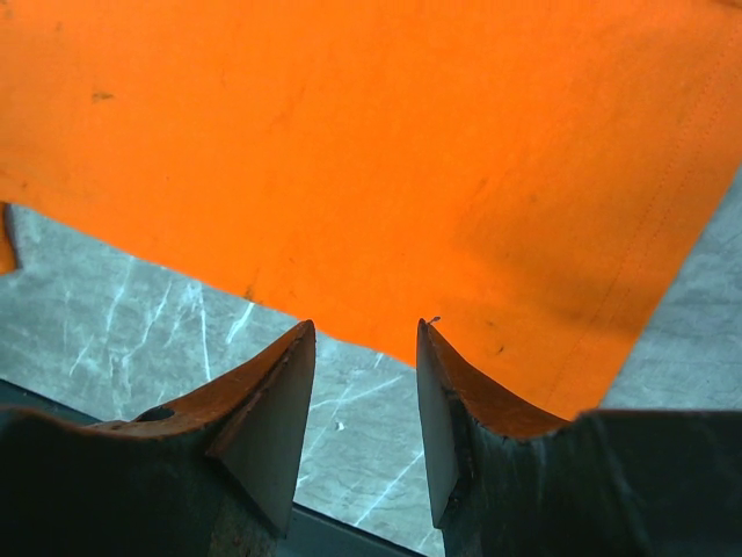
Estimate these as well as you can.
Q1. Would the hand remain short of the orange cloth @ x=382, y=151 following a 6 cm forward move along its axis?
A1. Yes.

